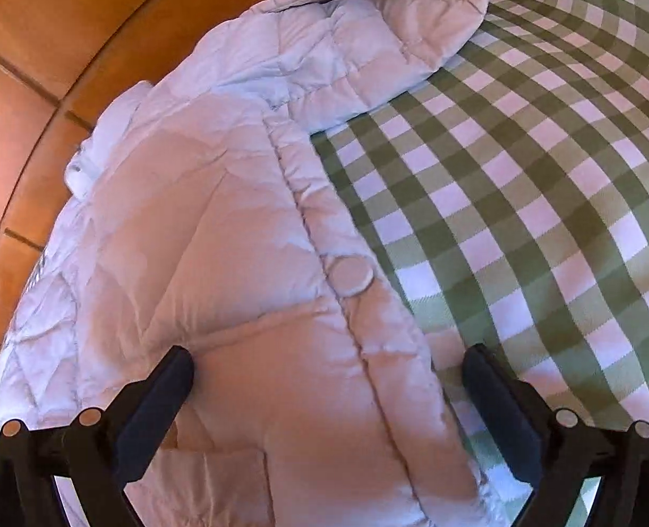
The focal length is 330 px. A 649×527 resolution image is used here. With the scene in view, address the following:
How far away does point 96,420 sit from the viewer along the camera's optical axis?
2.49 inches

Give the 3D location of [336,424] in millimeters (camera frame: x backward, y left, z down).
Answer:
(-91, -4, 49)

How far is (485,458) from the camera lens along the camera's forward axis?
0.263 feet

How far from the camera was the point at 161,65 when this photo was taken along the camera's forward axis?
415mm

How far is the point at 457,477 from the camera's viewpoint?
76mm

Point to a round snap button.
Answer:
[351, 276]

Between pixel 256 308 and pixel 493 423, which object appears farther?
pixel 256 308

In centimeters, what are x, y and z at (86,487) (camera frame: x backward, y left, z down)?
(-4.0, 4.8, 4.6)

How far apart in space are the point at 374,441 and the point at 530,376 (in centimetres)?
5.5

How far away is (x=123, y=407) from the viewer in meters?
0.07

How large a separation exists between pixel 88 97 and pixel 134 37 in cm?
14.0

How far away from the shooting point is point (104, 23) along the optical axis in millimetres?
314

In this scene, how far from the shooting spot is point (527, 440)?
5.9cm

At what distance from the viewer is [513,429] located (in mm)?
66

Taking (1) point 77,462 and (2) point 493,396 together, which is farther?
(2) point 493,396

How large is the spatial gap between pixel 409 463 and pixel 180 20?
57.7 cm

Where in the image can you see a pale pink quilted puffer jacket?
(230,243)

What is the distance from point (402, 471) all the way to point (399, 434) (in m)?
0.01

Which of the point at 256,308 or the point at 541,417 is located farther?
the point at 256,308

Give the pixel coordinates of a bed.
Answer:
[564, 221]
